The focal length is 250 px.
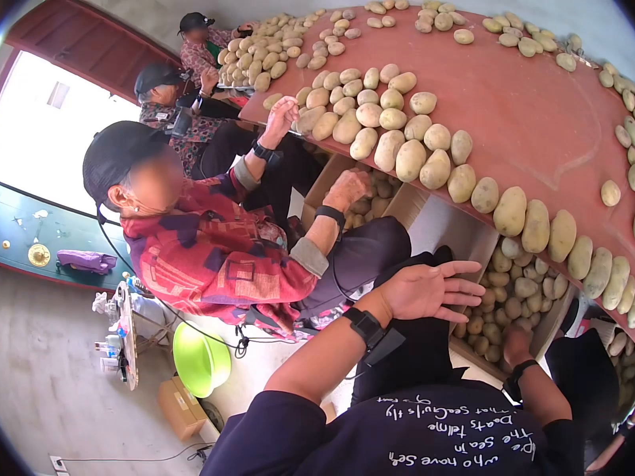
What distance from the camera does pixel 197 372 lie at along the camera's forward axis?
1.158 metres

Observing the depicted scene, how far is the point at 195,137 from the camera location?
89.8 cm

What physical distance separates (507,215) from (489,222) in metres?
0.057

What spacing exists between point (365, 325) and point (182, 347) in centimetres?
137.4

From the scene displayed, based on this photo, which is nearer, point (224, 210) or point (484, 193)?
point (484, 193)

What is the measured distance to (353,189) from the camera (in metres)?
0.554

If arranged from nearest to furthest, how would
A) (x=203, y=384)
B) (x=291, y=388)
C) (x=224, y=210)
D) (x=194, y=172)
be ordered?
(x=291, y=388) < (x=224, y=210) < (x=194, y=172) < (x=203, y=384)

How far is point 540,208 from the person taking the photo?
0.981 ft

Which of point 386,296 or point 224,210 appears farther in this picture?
point 224,210

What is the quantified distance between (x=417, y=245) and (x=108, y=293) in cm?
206.2

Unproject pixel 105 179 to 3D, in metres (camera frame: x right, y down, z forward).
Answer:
(-0.391, -0.104, 0.311)

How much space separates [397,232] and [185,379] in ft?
4.581

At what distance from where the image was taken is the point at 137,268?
0.402m

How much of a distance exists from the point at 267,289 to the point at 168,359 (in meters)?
1.618

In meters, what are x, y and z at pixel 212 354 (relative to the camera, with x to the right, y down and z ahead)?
(-0.522, 0.579, 1.030)

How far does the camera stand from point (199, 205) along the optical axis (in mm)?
540

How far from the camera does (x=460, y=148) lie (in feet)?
1.324

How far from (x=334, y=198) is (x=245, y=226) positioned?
22.6cm

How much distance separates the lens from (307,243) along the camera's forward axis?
48.5 cm

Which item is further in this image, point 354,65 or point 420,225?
point 420,225

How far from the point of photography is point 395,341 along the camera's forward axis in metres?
0.327

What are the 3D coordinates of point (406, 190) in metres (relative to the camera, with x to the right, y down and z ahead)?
(0.255, -0.137, 0.661)

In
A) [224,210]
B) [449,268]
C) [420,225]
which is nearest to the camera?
[449,268]
